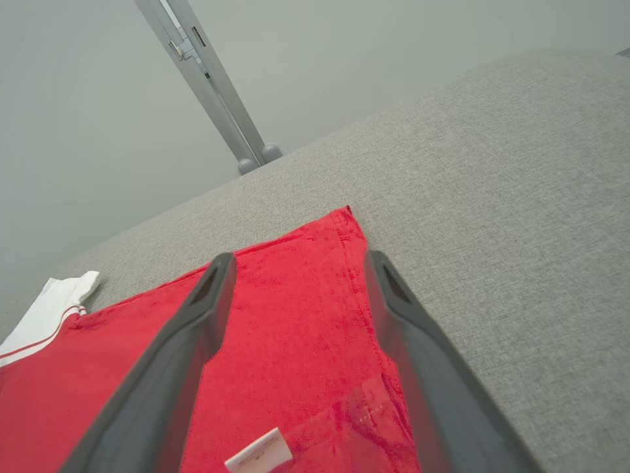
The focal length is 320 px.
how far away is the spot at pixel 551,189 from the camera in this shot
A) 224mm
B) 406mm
A
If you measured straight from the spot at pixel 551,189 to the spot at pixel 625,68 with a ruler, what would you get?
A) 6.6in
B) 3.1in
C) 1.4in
A
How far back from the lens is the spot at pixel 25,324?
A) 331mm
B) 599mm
A
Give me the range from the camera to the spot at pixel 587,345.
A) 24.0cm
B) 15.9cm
B
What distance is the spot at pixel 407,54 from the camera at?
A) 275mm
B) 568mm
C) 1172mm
B
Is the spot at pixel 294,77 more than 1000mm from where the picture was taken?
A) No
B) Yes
A
